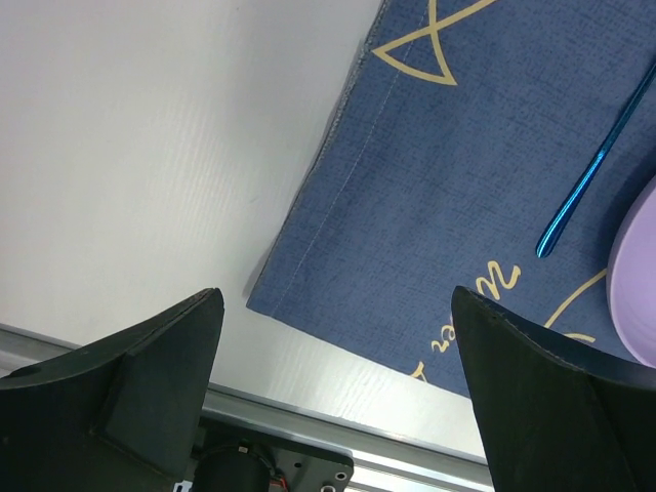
What's the depth to the mat at (461, 154), in millimetres? 241 millimeters
Compute the depth of the blue handle at (589, 179) in camera coordinates. Answer in millimetres. 248 millimeters
Not the pixel distance, the real one: how far is the blue handle at (589, 179) from the surface at (256, 137), in millimetres? 209 millimeters
I'm trying to figure out if the surface at (574, 330) or the surface at (256, 137) is closer to the camera. Which? The surface at (256, 137)
how far away is the surface at (481, 186) from the mat at (461, 154)
Answer in millimetres. 26 millimeters
how far the surface at (10, 249) from the surface at (590, 268)
Answer in millimetres. 403 millimeters
Which is farther away in this picture, the surface at (399, 30) or the surface at (10, 249)? The surface at (10, 249)
